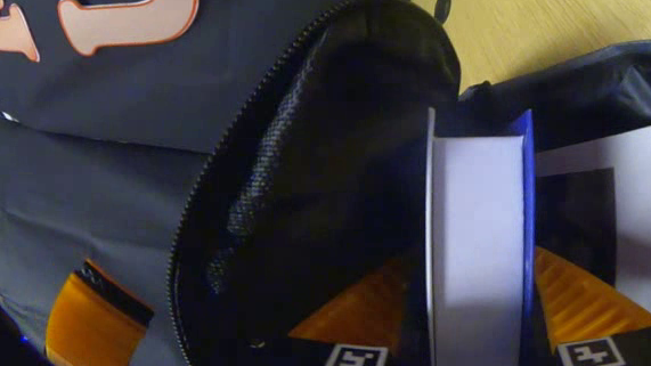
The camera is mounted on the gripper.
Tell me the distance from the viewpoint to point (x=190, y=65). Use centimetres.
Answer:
65.6 cm
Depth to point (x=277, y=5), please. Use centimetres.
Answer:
54.6 cm
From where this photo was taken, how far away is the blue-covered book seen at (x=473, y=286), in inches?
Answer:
4.5 in
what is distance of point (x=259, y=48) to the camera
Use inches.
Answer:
25.1 in
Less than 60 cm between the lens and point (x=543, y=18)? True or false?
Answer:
True
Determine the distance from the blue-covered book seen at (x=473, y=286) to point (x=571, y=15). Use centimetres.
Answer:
25.5 cm
